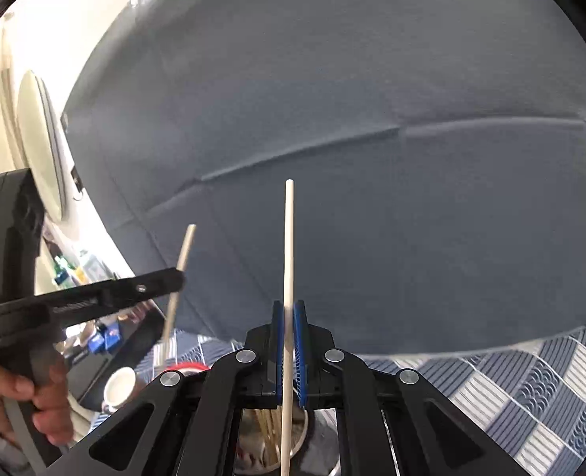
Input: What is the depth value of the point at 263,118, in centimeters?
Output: 19.6 centimeters, roughly.
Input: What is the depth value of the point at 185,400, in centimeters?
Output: 5.8 centimeters, roughly.
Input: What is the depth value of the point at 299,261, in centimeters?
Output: 27.3 centimeters, roughly.
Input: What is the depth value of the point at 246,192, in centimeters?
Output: 24.5 centimeters, roughly.
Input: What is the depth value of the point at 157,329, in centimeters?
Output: 53.9 centimeters, roughly.
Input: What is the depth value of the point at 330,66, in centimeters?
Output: 15.4 centimeters, roughly.
